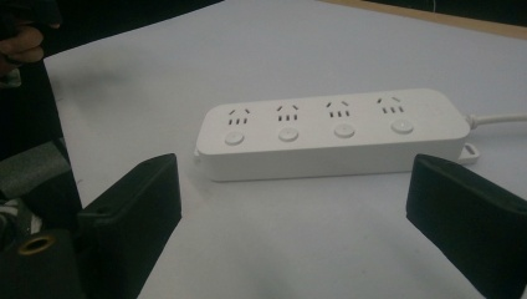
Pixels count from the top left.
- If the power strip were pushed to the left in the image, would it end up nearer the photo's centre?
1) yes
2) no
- 1) yes
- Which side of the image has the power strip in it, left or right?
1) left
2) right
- 2) right
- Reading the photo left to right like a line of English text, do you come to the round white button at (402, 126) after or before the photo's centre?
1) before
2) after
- 2) after
